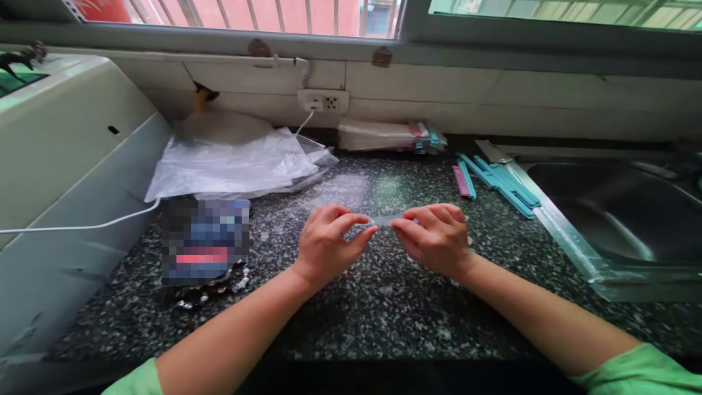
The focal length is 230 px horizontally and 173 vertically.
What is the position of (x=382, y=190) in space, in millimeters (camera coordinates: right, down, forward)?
(61, -19, 448)

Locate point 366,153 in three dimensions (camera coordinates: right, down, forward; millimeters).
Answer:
(35, -137, 530)

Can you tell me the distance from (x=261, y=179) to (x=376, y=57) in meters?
0.390

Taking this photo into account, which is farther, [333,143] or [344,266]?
[333,143]

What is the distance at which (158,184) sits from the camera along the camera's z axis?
358 mm

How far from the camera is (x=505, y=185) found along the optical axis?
0.464 m

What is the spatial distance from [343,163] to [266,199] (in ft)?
0.635

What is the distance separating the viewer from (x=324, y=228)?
25.4cm

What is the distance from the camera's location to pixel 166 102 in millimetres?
504

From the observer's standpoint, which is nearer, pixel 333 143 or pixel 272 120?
pixel 333 143

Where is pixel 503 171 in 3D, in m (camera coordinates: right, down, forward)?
(0.340, -0.079, 0.503)

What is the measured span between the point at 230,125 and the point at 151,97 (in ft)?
0.593

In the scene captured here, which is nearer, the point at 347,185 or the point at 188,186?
the point at 188,186

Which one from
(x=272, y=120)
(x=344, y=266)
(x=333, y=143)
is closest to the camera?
(x=344, y=266)

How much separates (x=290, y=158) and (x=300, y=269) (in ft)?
0.925

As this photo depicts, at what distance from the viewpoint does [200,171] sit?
0.400 m

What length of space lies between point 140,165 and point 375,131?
1.487 feet

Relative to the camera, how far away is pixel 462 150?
1.847ft

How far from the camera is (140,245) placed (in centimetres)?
35.0

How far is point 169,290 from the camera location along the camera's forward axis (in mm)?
305

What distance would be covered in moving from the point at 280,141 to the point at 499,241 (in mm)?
479

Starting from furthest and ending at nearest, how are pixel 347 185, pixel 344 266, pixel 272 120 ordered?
1. pixel 272 120
2. pixel 347 185
3. pixel 344 266

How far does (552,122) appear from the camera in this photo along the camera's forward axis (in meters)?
0.565
